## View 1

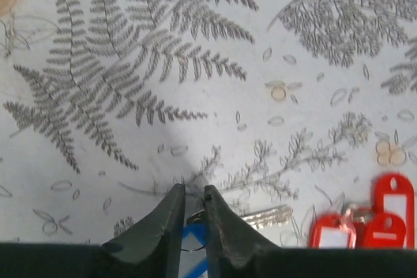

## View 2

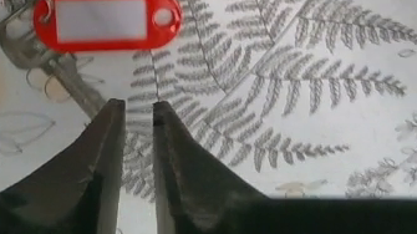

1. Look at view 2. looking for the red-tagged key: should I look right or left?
Left
